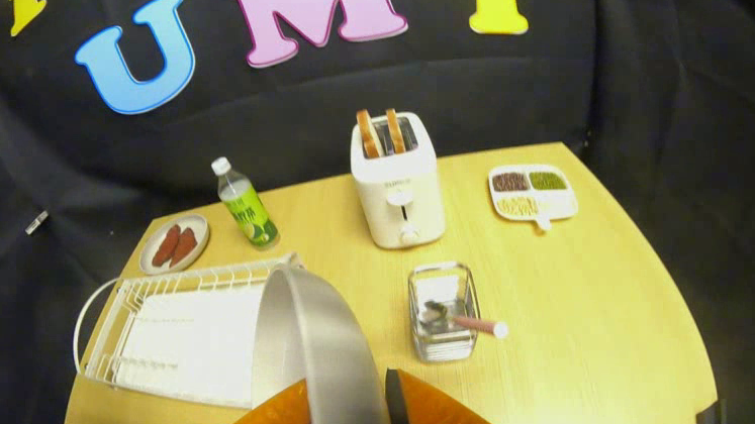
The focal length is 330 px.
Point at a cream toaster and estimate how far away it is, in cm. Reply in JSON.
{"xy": [398, 187], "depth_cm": 43.1}
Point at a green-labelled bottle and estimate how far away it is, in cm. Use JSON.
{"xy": [237, 192], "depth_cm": 51.9}
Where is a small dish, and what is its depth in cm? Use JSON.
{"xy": [191, 222], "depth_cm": 71.9}
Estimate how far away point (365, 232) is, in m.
0.568
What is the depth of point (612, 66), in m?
0.547
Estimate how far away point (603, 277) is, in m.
0.376
